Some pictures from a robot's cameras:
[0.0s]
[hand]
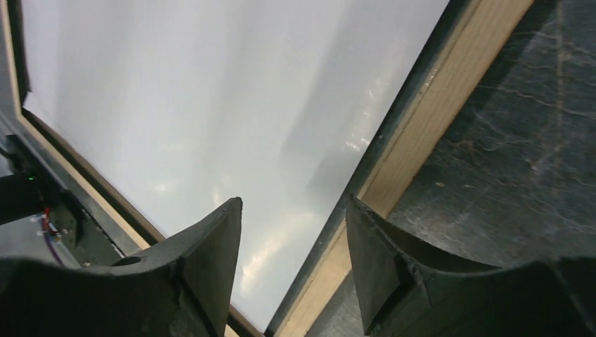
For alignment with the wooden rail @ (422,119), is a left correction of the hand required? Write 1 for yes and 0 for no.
0
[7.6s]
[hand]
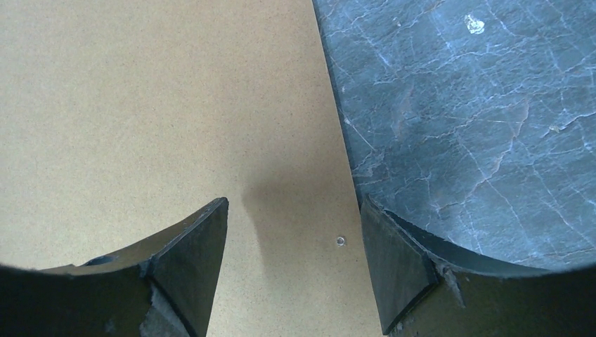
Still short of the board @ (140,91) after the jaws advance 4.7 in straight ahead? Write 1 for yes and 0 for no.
0
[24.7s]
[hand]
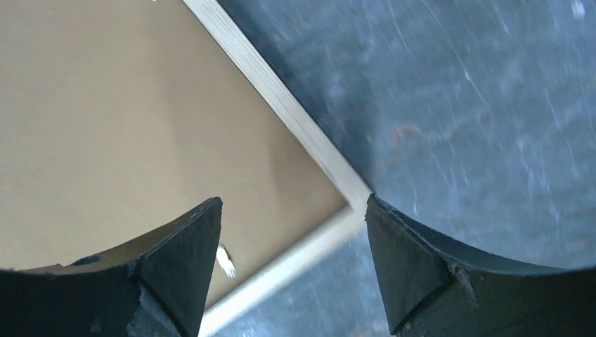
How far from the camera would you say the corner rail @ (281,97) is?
roughly 7.9 in
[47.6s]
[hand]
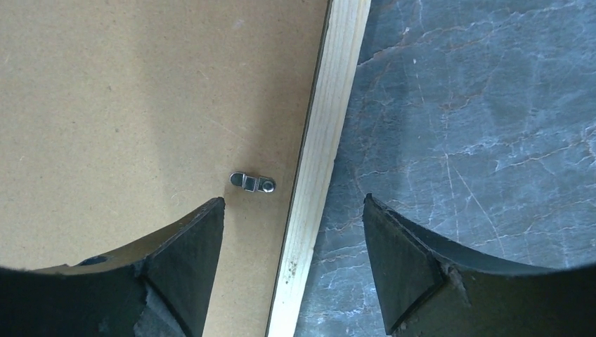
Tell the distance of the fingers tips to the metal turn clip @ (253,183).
roughly 0.9 in
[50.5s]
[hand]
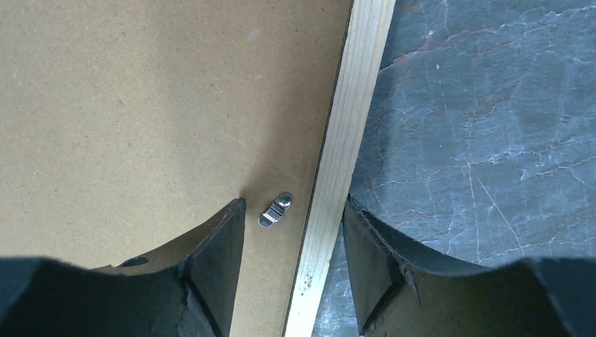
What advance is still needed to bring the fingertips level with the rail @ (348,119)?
roughly 0.5 in
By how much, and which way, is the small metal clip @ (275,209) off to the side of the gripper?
left by 0.3 in
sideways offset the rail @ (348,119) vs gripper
right by 0.9 in
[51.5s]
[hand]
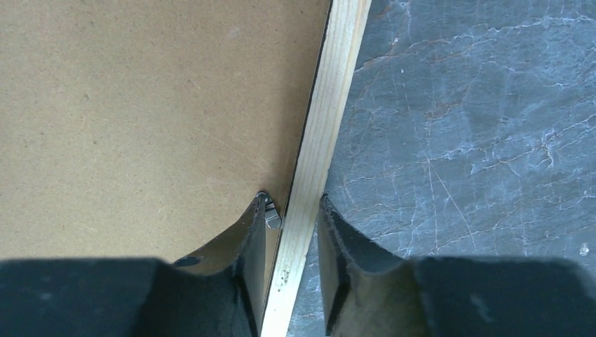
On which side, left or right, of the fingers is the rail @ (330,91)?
right
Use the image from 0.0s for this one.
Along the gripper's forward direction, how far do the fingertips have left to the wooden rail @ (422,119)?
roughly 0.8 in
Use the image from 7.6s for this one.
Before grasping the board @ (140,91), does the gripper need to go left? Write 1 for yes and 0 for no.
1
